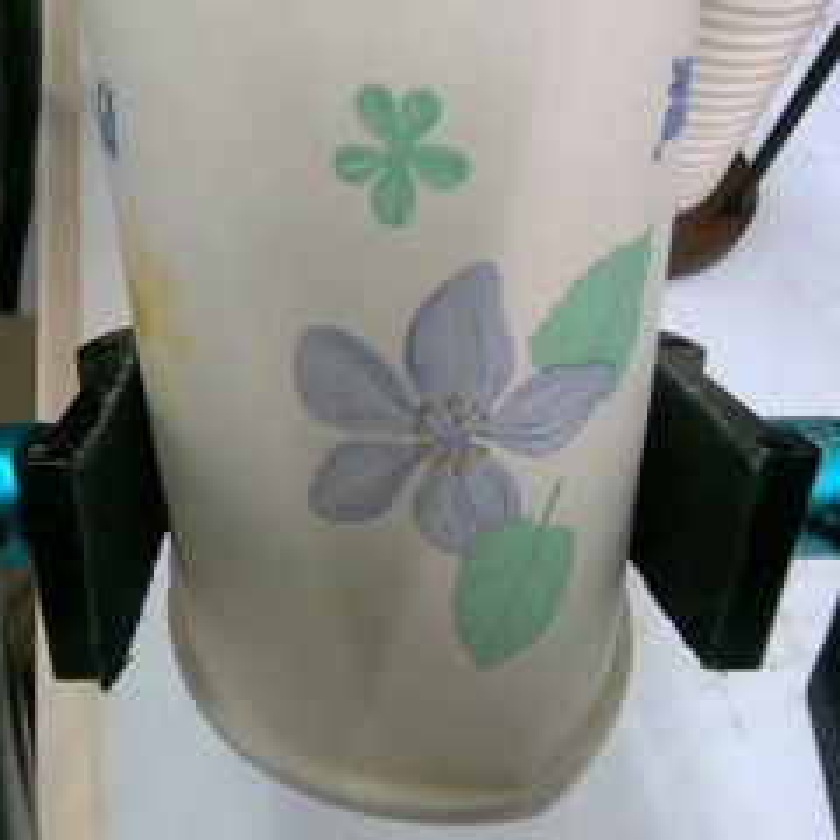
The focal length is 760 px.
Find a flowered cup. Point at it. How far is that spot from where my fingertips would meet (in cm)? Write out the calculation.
Where the fingertips would meet: at (381, 463), depth ≈ 11.2 cm
Flowered cup: at (397, 162), depth ≈ 6.4 cm
Forward = object depth − fingertip depth = 6.4 − 11.2 = -4.8 cm
Right of the fingertips ≈ -0.2 cm
Down from the fingertips ≈ -2.8 cm
Straight-line distance = √(forward² + right² + down²) = √((-4.8)² + (-0.2)² + (-2.8)²) = 5.6 cm
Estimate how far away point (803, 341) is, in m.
0.273
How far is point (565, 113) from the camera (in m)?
0.064
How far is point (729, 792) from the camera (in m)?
0.190
